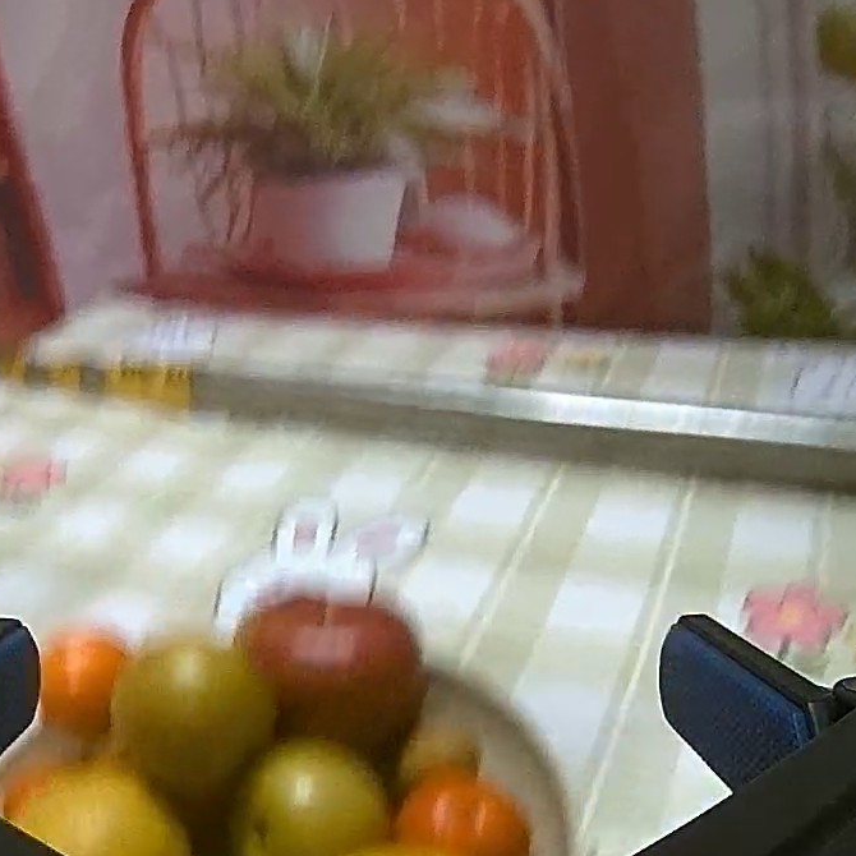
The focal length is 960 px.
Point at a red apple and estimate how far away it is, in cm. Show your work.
Pixel: (341, 664)
Edge pixels: (313, 736), (345, 599)
Apparent size = sqrt((345 - 313)**2 + (736 - 599)**2) = 141 px
Physical size ~ 4.5 cm
Distance from the camera = focal length * physical size / apparent size = 960 * 4.5 / 141 = 30.6 cm
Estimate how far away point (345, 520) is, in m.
0.457
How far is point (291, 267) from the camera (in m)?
0.880
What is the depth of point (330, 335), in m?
0.671
